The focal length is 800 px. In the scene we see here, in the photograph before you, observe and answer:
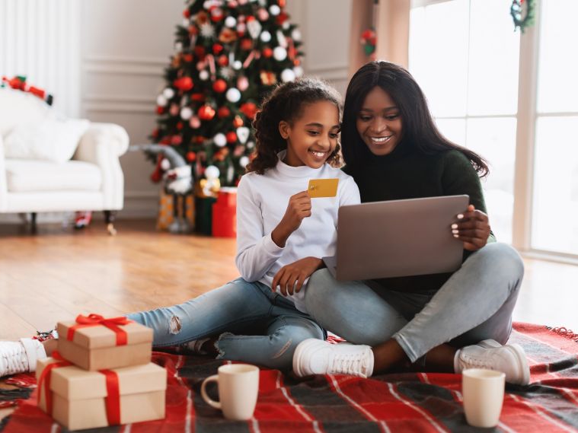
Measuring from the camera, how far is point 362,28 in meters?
4.90

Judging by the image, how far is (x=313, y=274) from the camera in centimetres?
177

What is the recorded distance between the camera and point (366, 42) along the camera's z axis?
4.87 m

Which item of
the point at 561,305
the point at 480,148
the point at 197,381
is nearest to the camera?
the point at 197,381

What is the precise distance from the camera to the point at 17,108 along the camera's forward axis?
504 cm

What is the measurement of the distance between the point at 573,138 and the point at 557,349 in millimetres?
2168

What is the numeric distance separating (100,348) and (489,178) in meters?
3.43

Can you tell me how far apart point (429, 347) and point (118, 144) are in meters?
3.60

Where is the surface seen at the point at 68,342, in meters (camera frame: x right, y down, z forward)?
(-0.39, 0.22, 1.43)

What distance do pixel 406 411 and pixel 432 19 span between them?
3581 millimetres

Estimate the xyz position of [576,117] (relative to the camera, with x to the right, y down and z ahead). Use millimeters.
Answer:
(1415, -488, 3930)

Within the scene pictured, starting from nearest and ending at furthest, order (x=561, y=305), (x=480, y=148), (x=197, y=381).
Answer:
(x=197, y=381) < (x=561, y=305) < (x=480, y=148)

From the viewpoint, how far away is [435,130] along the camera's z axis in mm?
1868

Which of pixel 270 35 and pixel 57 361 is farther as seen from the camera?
pixel 270 35

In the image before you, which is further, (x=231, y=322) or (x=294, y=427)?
(x=231, y=322)

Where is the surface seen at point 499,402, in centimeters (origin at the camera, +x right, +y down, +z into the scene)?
(37, 32, 138)

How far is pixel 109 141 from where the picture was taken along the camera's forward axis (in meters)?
4.87

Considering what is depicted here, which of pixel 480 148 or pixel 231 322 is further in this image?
pixel 480 148

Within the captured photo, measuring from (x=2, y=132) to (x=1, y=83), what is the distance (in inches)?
25.0

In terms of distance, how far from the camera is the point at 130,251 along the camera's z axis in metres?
4.11

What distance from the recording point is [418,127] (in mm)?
1863

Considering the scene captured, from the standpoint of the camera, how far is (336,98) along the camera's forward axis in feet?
6.30

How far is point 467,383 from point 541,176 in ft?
9.68
